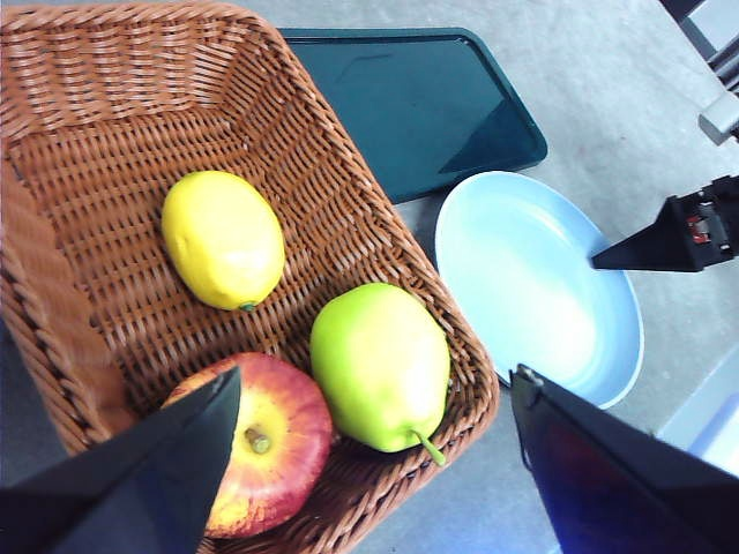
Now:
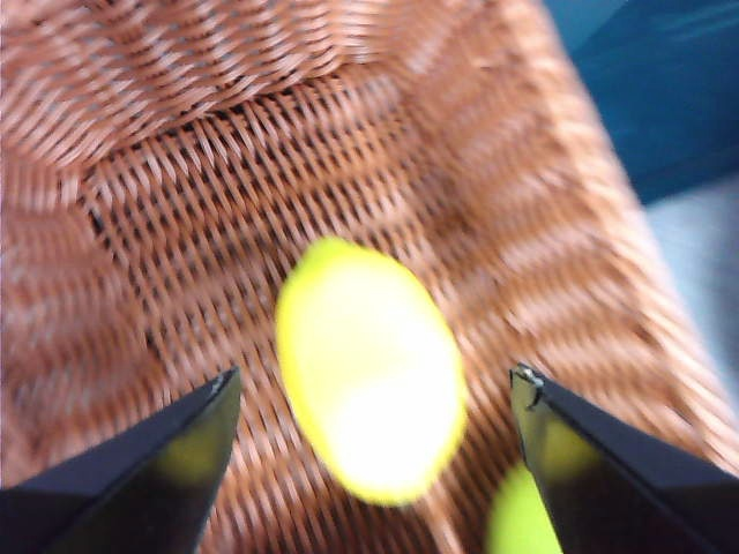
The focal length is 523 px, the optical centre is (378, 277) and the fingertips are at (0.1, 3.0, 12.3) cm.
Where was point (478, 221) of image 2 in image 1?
[288, 193]
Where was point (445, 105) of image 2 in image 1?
[259, 130]
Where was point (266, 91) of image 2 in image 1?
[142, 113]
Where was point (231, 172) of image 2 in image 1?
[121, 154]
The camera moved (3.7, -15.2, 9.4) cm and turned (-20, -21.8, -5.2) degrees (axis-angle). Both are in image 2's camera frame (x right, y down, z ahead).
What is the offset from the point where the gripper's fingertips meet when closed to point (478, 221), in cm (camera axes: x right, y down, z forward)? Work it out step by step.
Same point in image 1: (288, 193)
Lens distortion: small
Corrected for the turn = (288, 193) rotated by (20, 21.8, 5.2) degrees = (512, -18)
Shift in y = -18 - 221 = -239 px
Pixels from centre = -18 - 277 = -295 px
Depth = (focal length · move down - pixels from centre · move ahead) / shift = (523 · (-15.2) - (-295) · 9.4) / (-239) = (-7949.6 - (-2773)) / (-239) = -5176.6 / (-239) = 21.7 cm
Right of the camera = (x - centre x) · depth / focal length = (478 - 378) · 21.7 / 523 = 4.1 cm
Down from the camera = (y - centre y) · depth / focal length = (221 - 277) · 21.7 / 523 = -2.3 cm
From the fingertips = (right, down, depth) - fingertips = (4.1, -2.3, 21.7) - (0.1, 3.0, 12.3) = (4.0, -5.3, 9.4) cm
Between the fingers? no
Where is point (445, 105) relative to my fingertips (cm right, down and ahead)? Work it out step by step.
Same point in image 1: (259, 130)
Lens distortion: small
Corrected for the turn = (259, 130) rotated by (20, 21.8, 5.2) degrees = (485, -101)
Shift in y = -101 - 105 = -206 px
Pixels from centre = -101 - 277 = -378 px
Depth = (focal length · move down - pixels from centre · move ahead) / shift = (523 · (-15.2) - (-378) · 9.4) / (-206) = (-7949.6 - (-3553.2)) / (-206) = -4396.4 / (-206) = 21.3 cm
Right of the camera = (x - centre x) · depth / focal length = (445 - 378) · 21.3 / 523 = 2.7 cm
Down from the camera = (y - centre y) · depth / focal length = (105 - 277) · 21.3 / 523 = -7.0 cm
From the fingertips = (right, down, depth) - fingertips = (2.7, -7.0, 21.3) - (0.1, 3.0, 12.3) = (2.6, -10.0, 9.0) cm
Between the fingers? no
